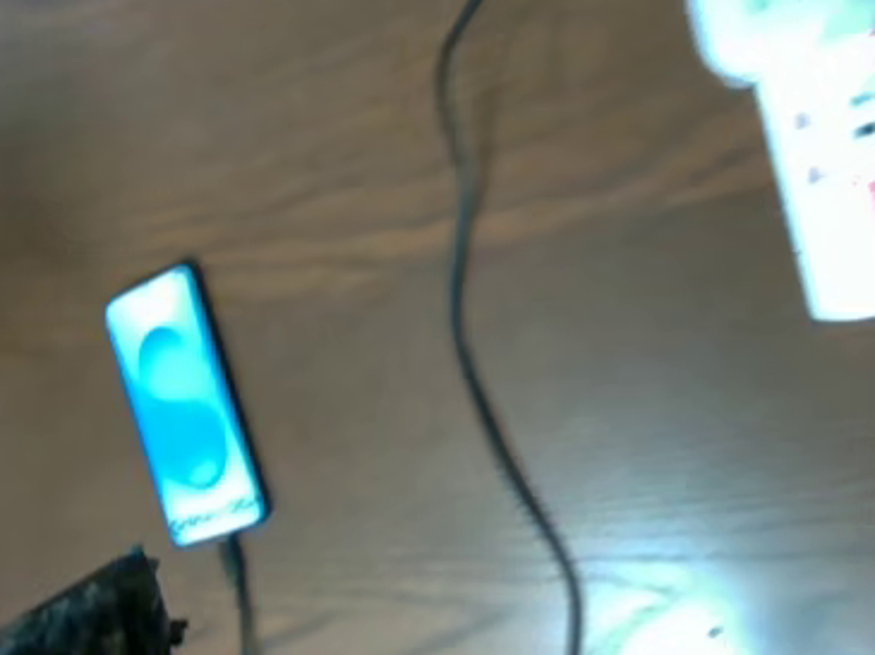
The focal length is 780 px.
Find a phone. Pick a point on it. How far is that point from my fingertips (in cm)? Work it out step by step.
Where the fingertips would meet: at (523, 594), depth ≈ 9.5 cm
Phone: at (161, 332), depth ≈ 46.3 cm
Forward = object depth - fingertip depth = 46.3 - 9.5 = 36.8 cm
Right of the fingertips ≈ -21.7 cm
Down from the fingertips ≈ -2.0 cm
Straight-line distance = √(forward² + right² + down²) = √(36.8² + (-21.7)² + (-2.0)²) = 42.8 cm
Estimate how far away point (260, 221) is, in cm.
44.4
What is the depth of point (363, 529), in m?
0.427
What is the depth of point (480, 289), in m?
0.394
